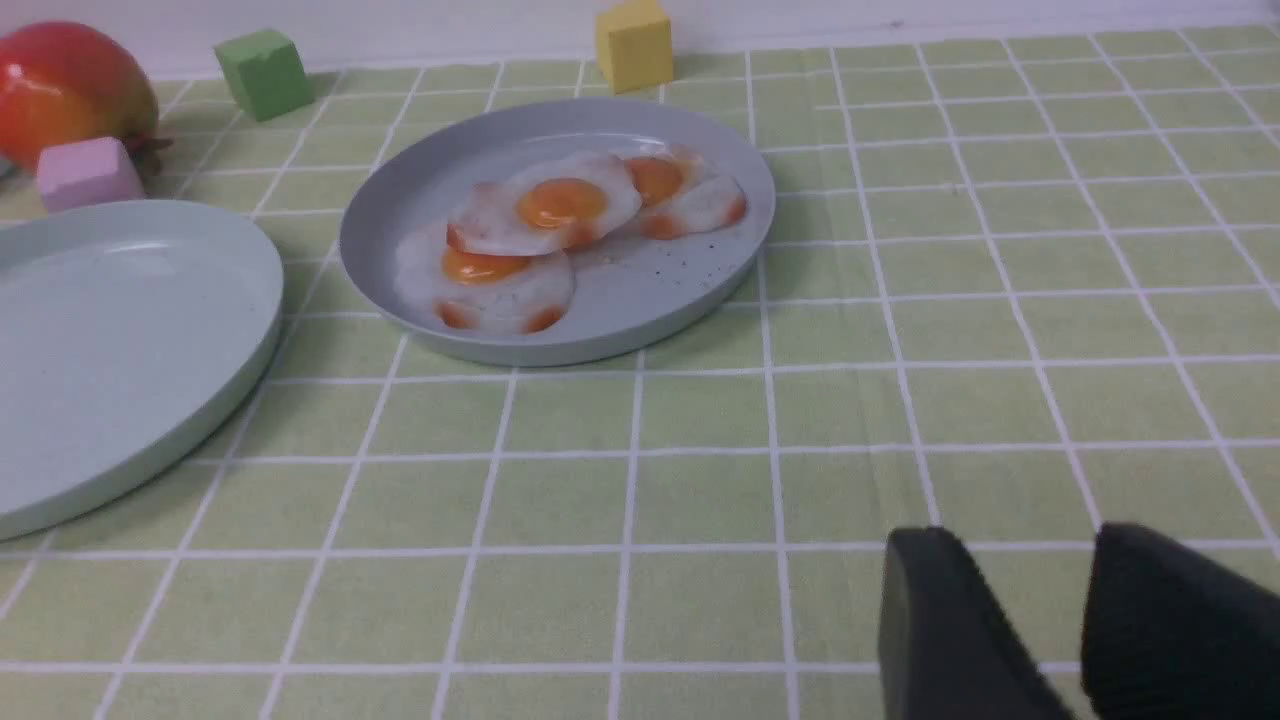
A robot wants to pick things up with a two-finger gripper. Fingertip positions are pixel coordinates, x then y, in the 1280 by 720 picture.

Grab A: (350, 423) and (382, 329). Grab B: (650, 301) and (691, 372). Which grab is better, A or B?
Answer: B

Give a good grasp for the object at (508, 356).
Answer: [[614, 312], [615, 404]]

